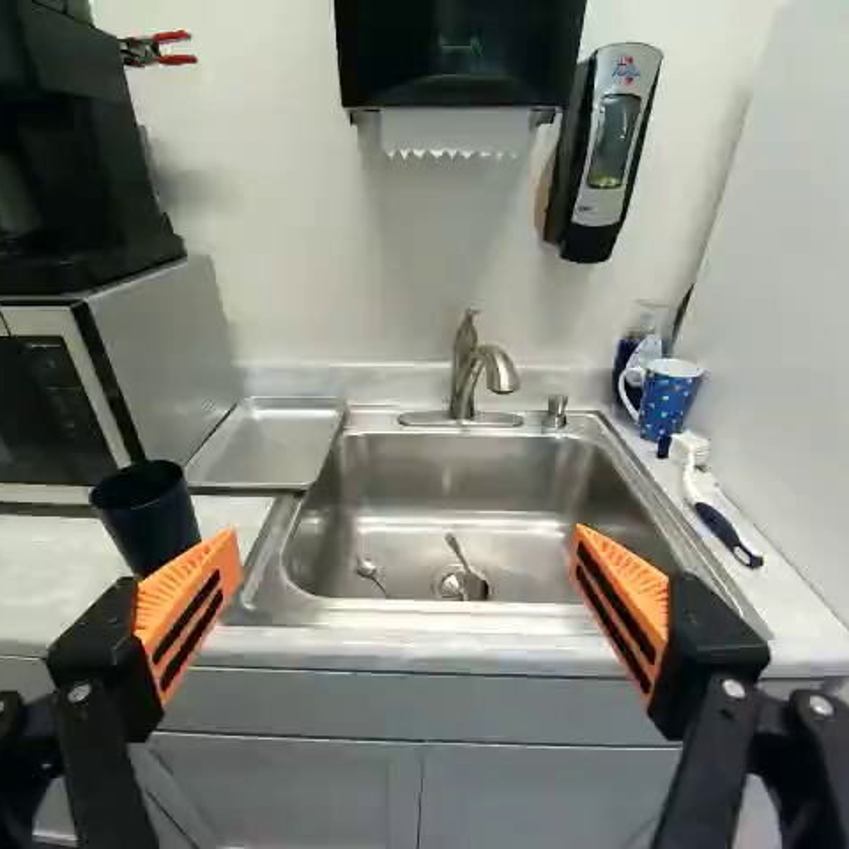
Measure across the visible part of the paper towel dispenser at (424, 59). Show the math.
True size ≈ 29.1 cm
Edge pixels: (338, 59), (575, 59)
Size in pixels = 575 - 338 = 237 px
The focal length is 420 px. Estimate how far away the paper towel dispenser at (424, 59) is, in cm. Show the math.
Depth = focal length * true size / size in pixels = 420 * 29.1 / 237 = 51.6 cm
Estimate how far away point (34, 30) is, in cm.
43.1
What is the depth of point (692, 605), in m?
0.12
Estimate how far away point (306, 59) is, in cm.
67.6
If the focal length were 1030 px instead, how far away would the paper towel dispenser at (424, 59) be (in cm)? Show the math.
Depth = focal length * true size / size in pixels = 1030 * 29.1 / 237 = 126.5 cm
